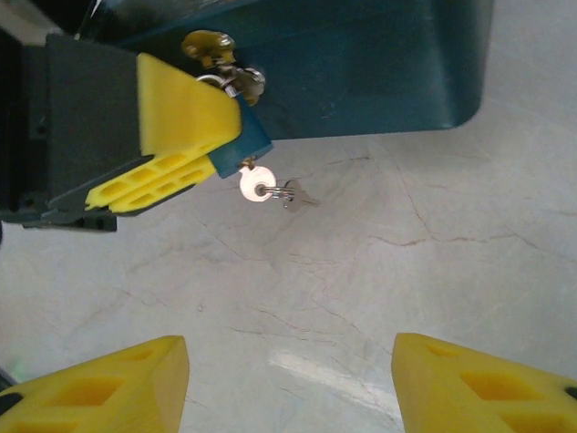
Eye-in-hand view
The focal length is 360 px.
How much distance separates the camera from the blue padlock near (243, 153)? [millimeters] Just the number. Answer: 140
How much distance separates the camera from the round-headed key near (257, 188)? [millimeters] Just the number. Answer: 144
How much distance separates the camera from the spot at (40, 300)? [millimeters] Just the number. Answer: 395
How much distance separates the camera from the spot at (211, 152)? [millimeters] Just the number. Answer: 140
How much distance separates the camera from the spot at (376, 137)? [millimeters] Just the number. Answer: 202
How much distance separates the camera from the spot at (418, 252)? [millimeters] Just the number. Answer: 186
In this picture, how far from the camera is the spot at (521, 219)? [millimeters] Just the number. Answer: 164
Depth order question: does the spot at (21, 324) come after the spot at (431, 50) going away from the camera? Answer: yes
